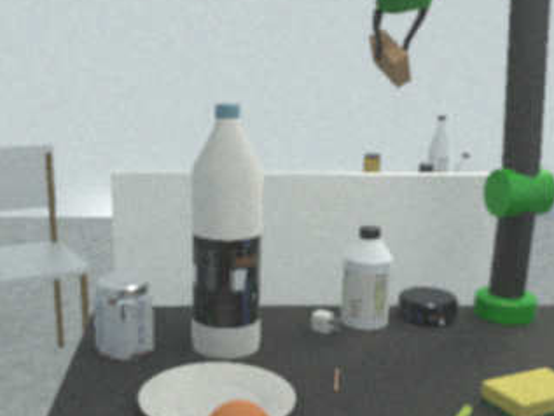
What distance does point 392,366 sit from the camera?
2.986 feet

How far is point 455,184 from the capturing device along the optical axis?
1434 mm

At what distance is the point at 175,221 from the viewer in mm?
1400

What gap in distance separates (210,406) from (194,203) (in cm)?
25.1

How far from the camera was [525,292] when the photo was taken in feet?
3.553

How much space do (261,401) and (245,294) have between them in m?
0.156

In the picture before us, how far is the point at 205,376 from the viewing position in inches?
33.02

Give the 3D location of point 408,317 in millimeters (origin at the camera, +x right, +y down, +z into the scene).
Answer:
(188, 157, 1056)

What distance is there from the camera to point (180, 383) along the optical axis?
82.0 centimetres

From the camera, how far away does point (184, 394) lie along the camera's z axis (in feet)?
2.645

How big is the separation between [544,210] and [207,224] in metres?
0.487

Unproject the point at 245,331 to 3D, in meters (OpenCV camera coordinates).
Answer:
(-0.040, 0.156, 0.919)

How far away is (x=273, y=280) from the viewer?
4.734 ft

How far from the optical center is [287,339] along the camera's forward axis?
0.983m

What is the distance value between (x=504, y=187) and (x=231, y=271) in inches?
16.01

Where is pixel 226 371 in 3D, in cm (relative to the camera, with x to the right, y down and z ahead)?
(-5.9, 19.2, 84.9)

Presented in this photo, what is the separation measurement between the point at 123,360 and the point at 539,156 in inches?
24.58
